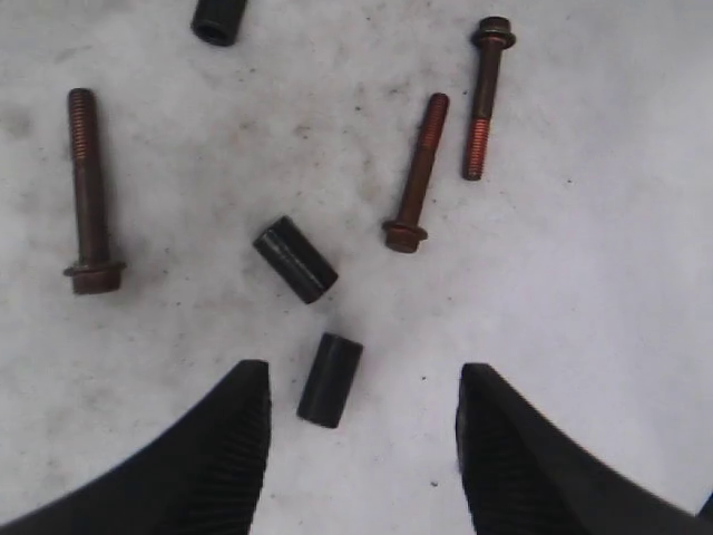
**What is the distance between the spot at pixel (x=91, y=441) and the bolt @ (x=414, y=172), measured point to point? Answer in a sentence.**
The distance is about 16 cm.

**What's the 3D distance the spot at pixel (x=585, y=185) to the black sleeve @ (x=331, y=380)? Answer in a sentence.**
The distance is about 16 cm.

**What distance is the bolt @ (x=414, y=172) from the camera at? Tell me briefly.**
Roughly 24 cm.

**Let me know the depth of the black sleeve @ (x=331, y=380). Tell me briefly.**
Estimated at 21 cm.

**the depth at the spot at pixel (x=311, y=210)? Answer in a sentence.**
That's 23 cm.

**I want the depth gap: how far behind the spot at pixel (x=616, y=482) is the spot at pixel (x=134, y=93)? Answer in a sentence.**
That's about 14 cm.

